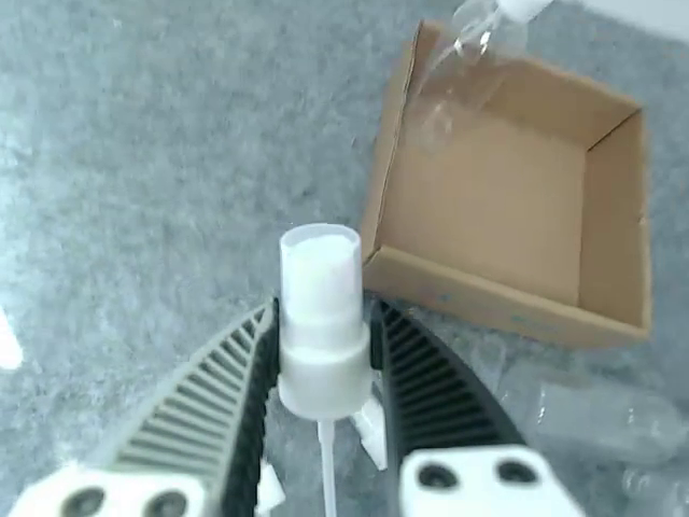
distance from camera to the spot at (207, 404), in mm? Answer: 93 millimeters.
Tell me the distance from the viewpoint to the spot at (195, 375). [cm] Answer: 10.1 centimeters.
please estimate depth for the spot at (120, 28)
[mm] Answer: 318 millimeters.
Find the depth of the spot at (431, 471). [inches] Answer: 3.0 inches.
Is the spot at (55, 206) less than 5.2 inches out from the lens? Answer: No.
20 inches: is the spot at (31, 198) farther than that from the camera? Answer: No.
